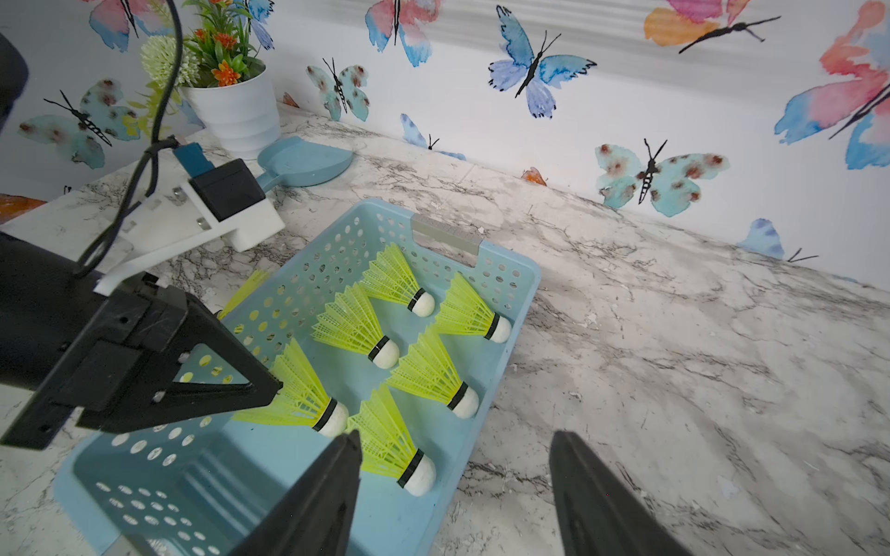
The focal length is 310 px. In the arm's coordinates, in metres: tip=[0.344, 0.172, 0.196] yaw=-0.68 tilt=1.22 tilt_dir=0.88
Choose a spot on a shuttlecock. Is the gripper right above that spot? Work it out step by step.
Shuttlecock: pixel (394, 458)
Where the gripper would land: (443, 533)
Error right in the picture ~ -0.037 m
Error up in the picture ~ 0.038 m
Picture right, in the arm's axes = (cos(yaw), sin(yaw)) = (cos(-0.68), sin(-0.68)) = (0.778, -0.629)
Picture up, in the arm's axes = (-sin(yaw), cos(yaw)) = (0.629, 0.778)
Move = error right * picture right + error up * picture up = -0.037 * (0.778, -0.629) + 0.038 * (0.629, 0.778) = (-0.005, 0.053) m
New position = tip + move = (0.344, 0.172) + (-0.005, 0.053) = (0.339, 0.225) m
Length of the move = sqrt((-0.005)**2 + 0.053**2) = 0.053 m
Lined up (within 0.02 m)? 0.053 >= 0.02, so no
